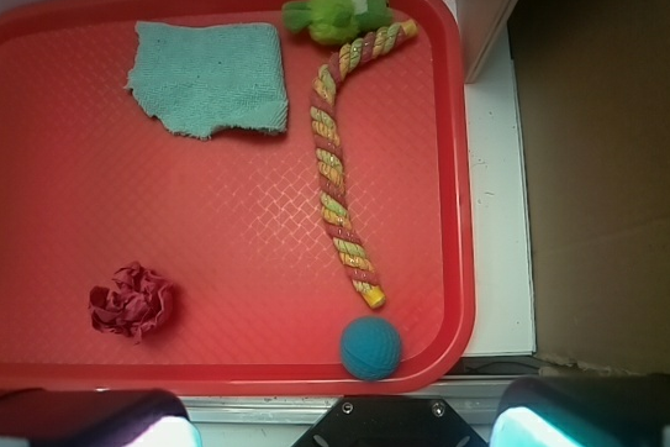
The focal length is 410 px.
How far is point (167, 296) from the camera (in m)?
0.270
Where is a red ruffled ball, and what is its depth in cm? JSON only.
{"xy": [132, 301], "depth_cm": 26.3}
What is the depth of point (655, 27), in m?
0.152
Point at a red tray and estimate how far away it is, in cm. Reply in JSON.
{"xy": [31, 363], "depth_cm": 28.7}
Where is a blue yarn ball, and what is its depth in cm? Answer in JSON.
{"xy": [370, 346], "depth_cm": 24.7}
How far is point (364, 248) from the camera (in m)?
0.285
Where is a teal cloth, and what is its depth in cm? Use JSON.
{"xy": [211, 78], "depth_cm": 29.4}
